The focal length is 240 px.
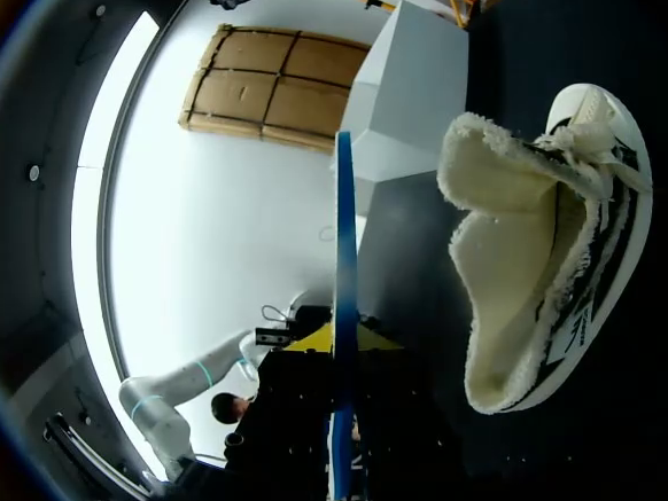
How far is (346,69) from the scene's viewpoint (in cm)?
117.5

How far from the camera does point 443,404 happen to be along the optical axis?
0.731 feet

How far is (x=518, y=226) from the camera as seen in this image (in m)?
0.125

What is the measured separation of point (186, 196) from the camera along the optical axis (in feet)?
4.505

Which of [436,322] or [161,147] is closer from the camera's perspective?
[436,322]

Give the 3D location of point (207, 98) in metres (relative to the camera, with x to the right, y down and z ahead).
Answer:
(-0.816, -0.946, 1.152)

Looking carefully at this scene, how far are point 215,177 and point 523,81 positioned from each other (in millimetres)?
1589

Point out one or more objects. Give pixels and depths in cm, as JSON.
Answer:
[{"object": "shoe", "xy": [541, 278], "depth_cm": 12.4}]

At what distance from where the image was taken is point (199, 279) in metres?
1.481

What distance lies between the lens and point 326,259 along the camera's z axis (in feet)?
5.180

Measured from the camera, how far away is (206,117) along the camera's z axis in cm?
118.5

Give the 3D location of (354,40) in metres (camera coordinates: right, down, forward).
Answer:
(0.114, -1.356, 1.130)

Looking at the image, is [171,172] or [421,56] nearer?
[421,56]

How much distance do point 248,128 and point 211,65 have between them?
60.0 cm

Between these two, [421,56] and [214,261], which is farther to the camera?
[214,261]

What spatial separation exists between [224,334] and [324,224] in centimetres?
107.8

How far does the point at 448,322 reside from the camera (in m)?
0.265

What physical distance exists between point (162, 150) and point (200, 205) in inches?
20.91
